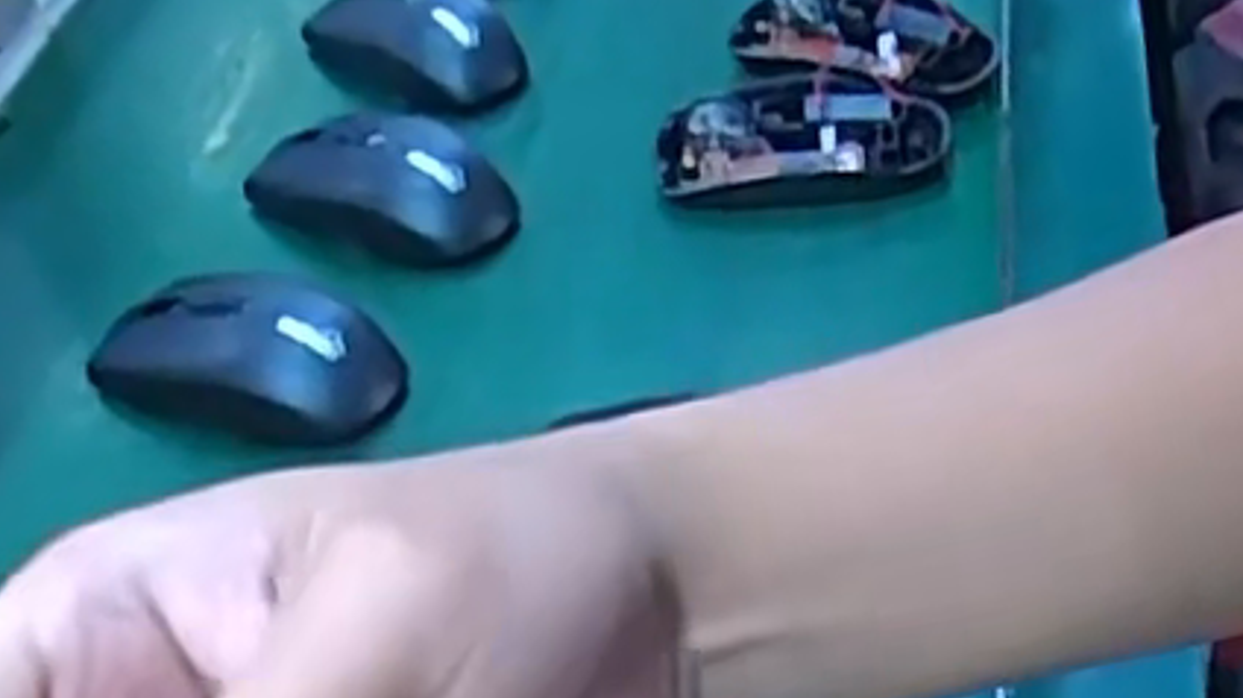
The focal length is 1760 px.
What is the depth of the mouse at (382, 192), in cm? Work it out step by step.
Opposite edges: (269, 151), (517, 232)
Physical span ~ 9.2 cm
Span in pixels = sqrt((517 - 269)**2 + (232 - 151)**2) = 261 px
Depth = focal length * physical span / span in pixels = 1760 * 9.2 / 261 = 62.0 cm
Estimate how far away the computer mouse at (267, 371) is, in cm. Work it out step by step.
Opposite edges: (109, 326), (406, 396)
Physical span ~ 9.7 cm
Span in pixels = sqrt((406 - 109)**2 + (396 - 326)**2) = 305 px
Depth = focal length * physical span / span in pixels = 1760 * 9.7 / 305 = 56.0 cm
